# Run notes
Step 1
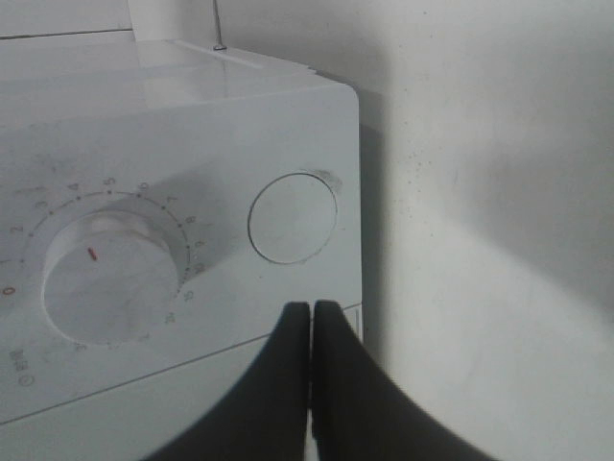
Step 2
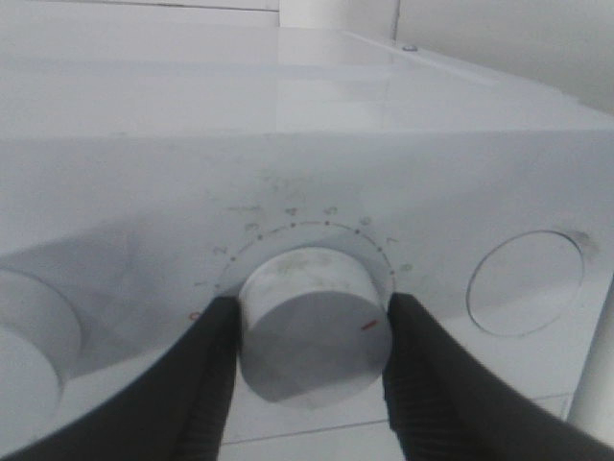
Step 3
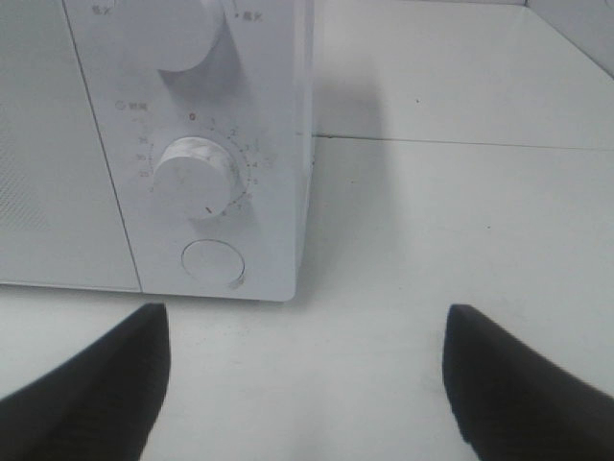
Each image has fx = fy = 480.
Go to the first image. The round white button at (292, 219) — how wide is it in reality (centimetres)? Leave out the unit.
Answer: 3.6
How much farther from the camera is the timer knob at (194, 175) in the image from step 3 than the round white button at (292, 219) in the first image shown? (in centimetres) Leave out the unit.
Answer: 4.4
